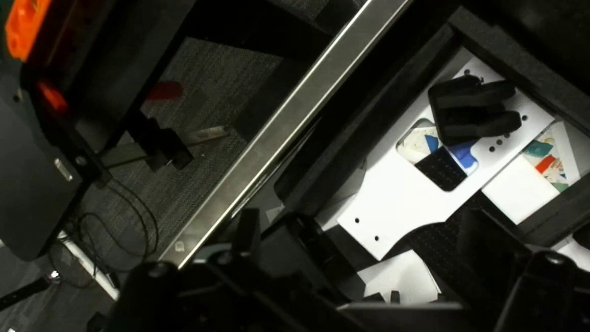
How much distance separates the camera from the spot at pixel <13, 267>? In centimetres, please. Leave out the unit.
Answer:
154.6
Find the distance between the spot at pixel <122, 216> and the camera. In centimetres, please. Leave out the unit.
Answer:
128.9
Which is further into the scene, the spot at pixel <555, 142> or the spot at pixel <258, 87>?
Answer:
spot at pixel <258, 87>
Distance of the spot at pixel <38, 244> from the lens? In centimetres, please. Leave out the unit.
Answer:
36.4
From this vantage point, how far off is the spot at pixel <585, 53>? In centimetres, please. Leave out the unit.
Answer:
19.0
